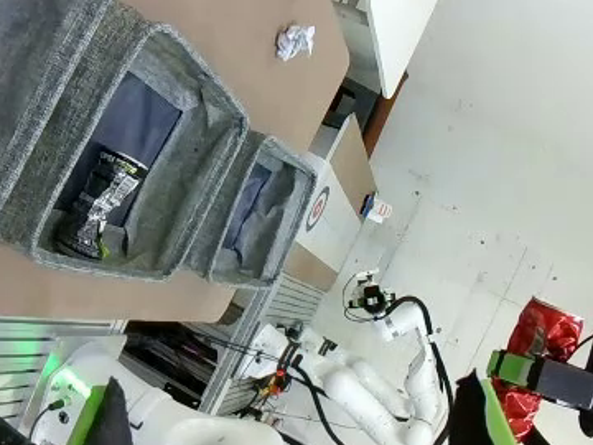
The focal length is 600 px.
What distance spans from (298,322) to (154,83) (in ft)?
6.813

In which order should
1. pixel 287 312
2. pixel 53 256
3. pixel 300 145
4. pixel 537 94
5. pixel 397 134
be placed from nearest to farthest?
pixel 53 256, pixel 300 145, pixel 287 312, pixel 537 94, pixel 397 134

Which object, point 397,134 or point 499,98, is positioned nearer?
point 499,98

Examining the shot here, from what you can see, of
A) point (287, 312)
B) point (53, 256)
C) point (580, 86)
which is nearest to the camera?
point (53, 256)

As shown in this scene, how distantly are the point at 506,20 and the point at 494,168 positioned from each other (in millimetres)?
1241

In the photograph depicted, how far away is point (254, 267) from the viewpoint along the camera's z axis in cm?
104.2

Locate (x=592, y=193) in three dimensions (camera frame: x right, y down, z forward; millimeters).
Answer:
(1880, -192, 3484)

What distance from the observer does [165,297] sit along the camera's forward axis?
2.919 ft

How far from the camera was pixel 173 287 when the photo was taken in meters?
0.899

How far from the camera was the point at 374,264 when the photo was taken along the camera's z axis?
3.651 m

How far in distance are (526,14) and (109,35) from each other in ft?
8.106

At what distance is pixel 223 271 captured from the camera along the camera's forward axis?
0.969 metres

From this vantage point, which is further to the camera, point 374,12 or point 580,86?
point 580,86

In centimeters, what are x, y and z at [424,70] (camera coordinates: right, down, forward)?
(77.4, -91.7, 347.5)

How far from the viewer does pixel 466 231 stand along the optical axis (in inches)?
141.53

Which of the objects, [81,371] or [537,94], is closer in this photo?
[81,371]

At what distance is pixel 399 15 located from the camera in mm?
1427

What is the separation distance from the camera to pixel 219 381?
2022mm

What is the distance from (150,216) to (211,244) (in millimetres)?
107

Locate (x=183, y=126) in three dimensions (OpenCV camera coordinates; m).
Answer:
(-0.133, -0.115, 0.694)

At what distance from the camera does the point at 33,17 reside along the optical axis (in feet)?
1.256

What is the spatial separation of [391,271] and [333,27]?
8.992 feet

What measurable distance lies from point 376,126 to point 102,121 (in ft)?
9.838
